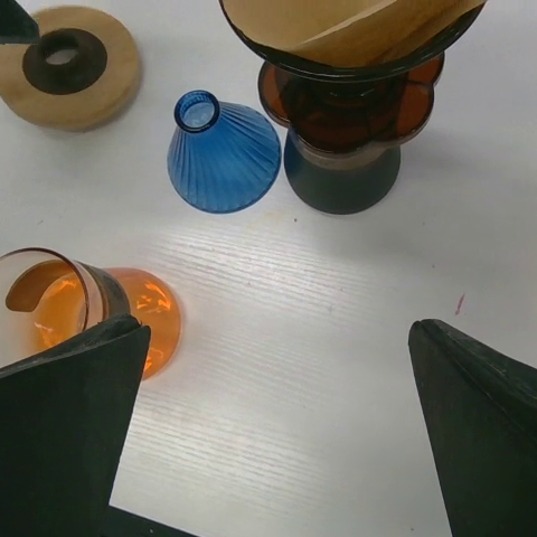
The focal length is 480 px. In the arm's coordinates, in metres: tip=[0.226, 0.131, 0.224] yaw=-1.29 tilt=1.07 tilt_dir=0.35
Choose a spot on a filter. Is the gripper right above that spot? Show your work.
Filter: pixel (351, 25)
Where the gripper would land: (318, 346)
Error right in the image ≈ 0.026 m
Error up in the image ≈ 0.093 m
Image right, in the arm's axes = (cos(yaw), sin(yaw)) = (cos(-1.29), sin(-1.29)) = (0.277, -0.961)
Image up, in the arm's axes = (-sin(yaw), cos(yaw)) = (0.961, 0.277)
Move = error right * image right + error up * image up = 0.026 * (0.277, -0.961) + 0.093 * (0.961, 0.277) = (0.097, 0.001) m
Goal = tip + move = (0.226, 0.131) + (0.097, 0.001) = (0.323, 0.132) m
Distance to move = sqrt(0.097^2 + 0.001^2) = 0.097 m
Lined up (within 0.02 m)? 0.097 >= 0.02, so no
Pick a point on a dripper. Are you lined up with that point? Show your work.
Dripper: pixel (346, 103)
Where the gripper would land: (318, 346)
Error right in the image ≈ 0.024 m
Error up in the image ≈ 0.106 m
Image right, in the arm's axes = (cos(yaw), sin(yaw)) = (cos(-1.29), sin(-1.29)) = (0.277, -0.961)
Image up, in the arm's axes = (-sin(yaw), cos(yaw)) = (0.961, 0.277)
Move = error right * image right + error up * image up = 0.024 * (0.277, -0.961) + 0.106 * (0.961, 0.277) = (0.109, 0.006) m
Goal = tip + move = (0.226, 0.131) + (0.109, 0.006) = (0.335, 0.137) m
Distance to move = sqrt(0.109^2 + 0.006^2) = 0.109 m
Lined up (within 0.02 m)? 0.109 >= 0.02, so no
